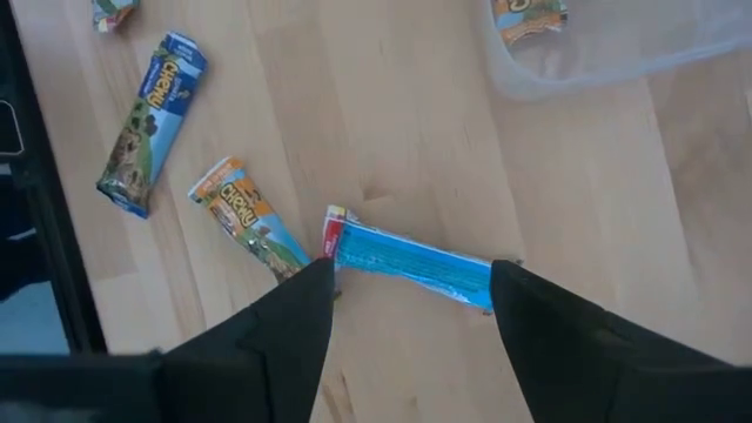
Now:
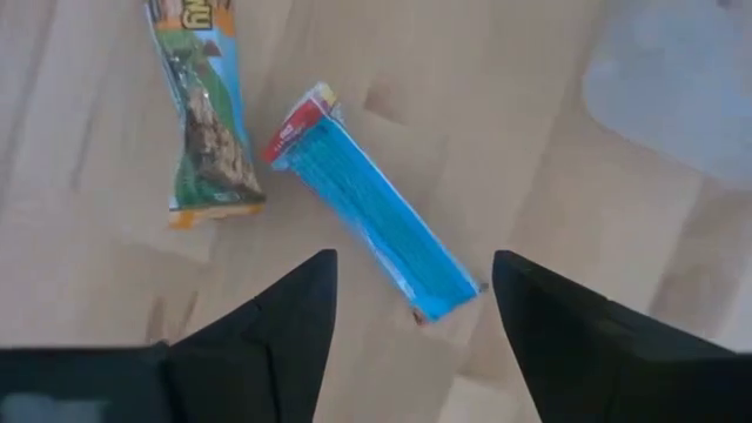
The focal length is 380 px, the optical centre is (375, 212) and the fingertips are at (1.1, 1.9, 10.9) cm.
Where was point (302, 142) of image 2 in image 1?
[340, 247]
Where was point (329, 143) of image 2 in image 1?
[354, 239]
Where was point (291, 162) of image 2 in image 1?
[340, 262]
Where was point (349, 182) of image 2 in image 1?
[377, 254]
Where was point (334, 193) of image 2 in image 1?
[374, 265]
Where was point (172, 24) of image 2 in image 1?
[239, 229]
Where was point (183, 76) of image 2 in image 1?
[260, 252]
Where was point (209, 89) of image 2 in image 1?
[276, 251]
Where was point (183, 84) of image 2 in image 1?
[262, 256]
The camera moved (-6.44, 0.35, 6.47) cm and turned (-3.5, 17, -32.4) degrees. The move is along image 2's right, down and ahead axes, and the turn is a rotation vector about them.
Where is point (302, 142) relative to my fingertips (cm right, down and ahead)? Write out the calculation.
Match in image 1: (340, 247)
Lens distortion: small
With the camera's turn undone = (340, 247) rotated by (3.5, -17, 32.4) degrees = (218, 168)
Disparity in x = 218 - 302 = -84 px
Pixels from centre = 218 - 375 = -157 px
Depth = (focal length * move right - pixels from centre * move ahead) / disparity = (380 * (-6.44) - (-157) * 6.47) / (-84) = (-2447.2 - (-1015.79)) / (-84) = -1431.41 / (-84) = 17.0 cm
Right of the camera = (x - centre x) * depth / focal length = (302 - 375) * 17.0 / 380 = -3.3 cm
Down from the camera = (y - centre y) * depth / focal length = (142 - 212) * 17.0 / 380 = -3.1 cm
From the fingertips = (right, down, depth) - fingertips = (-3.3, -3.1, 17.0) - (1.1, 1.9, 10.9) = (-4.4, -5.0, 6.1) cm
Between the fingers? no
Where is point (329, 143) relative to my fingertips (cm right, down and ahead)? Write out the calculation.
Match in image 1: (354, 239)
Lens distortion: small
With the camera's turn undone = (354, 239) rotated by (3.5, -17, 32.4) degrees = (236, 169)
Disparity in x = 236 - 329 = -93 px
Pixels from centre = 236 - 375 = -139 px
Depth = (focal length * move right - pixels from centre * move ahead) / disparity = (380 * (-6.44) - (-139) * 6.47) / (-93) = (-2447.2 - (-899.33)) / (-93) = -1547.87 / (-93) = 16.6 cm
Right of the camera = (x - centre x) * depth / focal length = (329 - 375) * 16.6 / 380 = -2.0 cm
Down from the camera = (y - centre y) * depth / focal length = (143 - 212) * 16.6 / 380 = -3.0 cm
From the fingertips = (right, down, depth) - fingertips = (-2.0, -3.0, 16.6) - (1.1, 1.9, 10.9) = (-3.1, -4.9, 5.7) cm
Between the fingers? no
